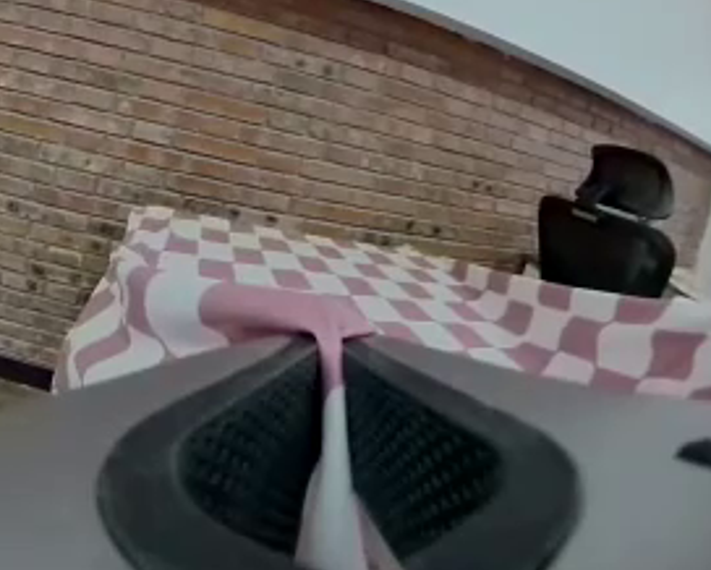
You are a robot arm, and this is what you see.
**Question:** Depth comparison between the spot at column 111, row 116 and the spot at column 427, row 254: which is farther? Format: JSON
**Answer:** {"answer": "spot at column 427, row 254"}

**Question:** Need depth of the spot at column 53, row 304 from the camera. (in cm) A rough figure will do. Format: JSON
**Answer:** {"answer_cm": 107}

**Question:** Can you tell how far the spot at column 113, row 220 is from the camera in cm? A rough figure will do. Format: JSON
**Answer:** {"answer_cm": 101}

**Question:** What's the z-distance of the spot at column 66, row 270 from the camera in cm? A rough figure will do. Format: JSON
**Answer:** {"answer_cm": 103}

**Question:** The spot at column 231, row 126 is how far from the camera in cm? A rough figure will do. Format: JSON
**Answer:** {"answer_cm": 100}

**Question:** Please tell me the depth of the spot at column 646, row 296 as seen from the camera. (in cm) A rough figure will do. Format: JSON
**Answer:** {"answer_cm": 97}

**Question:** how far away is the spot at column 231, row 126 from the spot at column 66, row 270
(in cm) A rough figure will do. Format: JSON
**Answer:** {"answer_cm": 66}

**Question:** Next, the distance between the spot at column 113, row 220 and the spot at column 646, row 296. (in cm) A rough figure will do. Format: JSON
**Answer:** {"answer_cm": 147}

